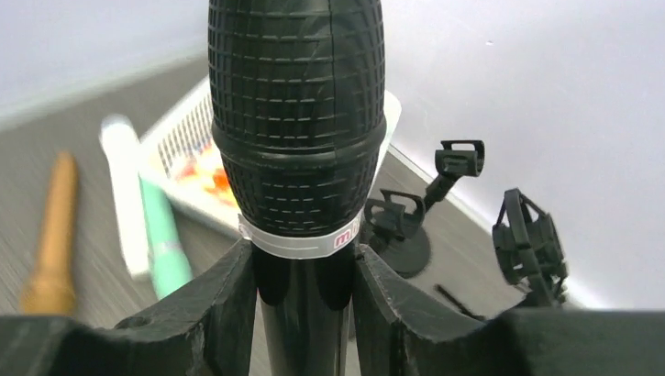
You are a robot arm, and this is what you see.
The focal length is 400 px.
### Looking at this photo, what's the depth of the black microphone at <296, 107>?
Approximately 3.4 inches.

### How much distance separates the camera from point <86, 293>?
Approximately 16.8 inches.

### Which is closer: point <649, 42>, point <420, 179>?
Point <649, 42>.

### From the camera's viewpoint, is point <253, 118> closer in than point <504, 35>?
Yes.

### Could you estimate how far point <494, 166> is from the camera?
Approximately 25.7 inches.

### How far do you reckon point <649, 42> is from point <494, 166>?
Approximately 9.7 inches.

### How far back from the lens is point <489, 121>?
Approximately 24.6 inches.

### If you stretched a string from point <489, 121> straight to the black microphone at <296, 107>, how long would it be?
Approximately 23.6 inches.

